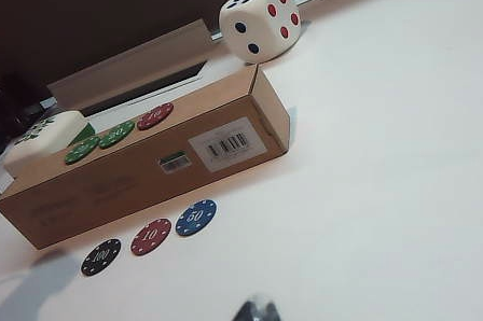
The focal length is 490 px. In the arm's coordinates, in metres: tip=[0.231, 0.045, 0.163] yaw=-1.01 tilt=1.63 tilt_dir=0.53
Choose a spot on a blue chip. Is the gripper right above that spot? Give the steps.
Blue chip: pixel (196, 217)
Spot straight below the gripper: below the image
Gap right in the image ≈ -0.163 m
Gap up in the image ≈ 0.259 m
Image right, in the arm's axes = (cos(yaw), sin(yaw)) = (cos(-1.01), sin(-1.01)) = (0.532, -0.847)
Image up, in the arm's axes = (-sin(yaw), cos(yaw)) = (0.847, 0.532)
Move = gap right · image right + gap up · image up = -0.163 · (0.532, -0.847) + 0.259 · (0.847, 0.532) = (0.133, 0.276) m
Goal = tip + move = (0.231, 0.045) + (0.133, 0.276) = (0.364, 0.321) m
Length of the move = √(0.133² + 0.276²) = 0.306 m
Lined up (within 0.02 m)? 0.306 ≥ 0.02, so no
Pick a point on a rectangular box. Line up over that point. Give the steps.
Rectangular box: pixel (116, 184)
Spot straight below the gripper: below the image
Gap right in the image ≈ -0.241 m
Gap up in the image ≈ 0.308 m
Image right, in the arm's axes = (cos(yaw), sin(yaw)) = (cos(-1.01), sin(-1.01)) = (0.532, -0.847)
Image up, in the arm's axes = (-sin(yaw), cos(yaw)) = (0.847, 0.532)
Move = gap right · image right + gap up · image up = -0.241 · (0.532, -0.847) + 0.308 · (0.847, 0.532) = (0.133, 0.368) m
Goal = tip + move = (0.231, 0.045) + (0.133, 0.368) = (0.364, 0.413) m
Length of the move = √(0.133² + 0.368²) = 0.391 m
Lined up to begin with (within 0.02 m)? 0.391 ≥ 0.02, so no
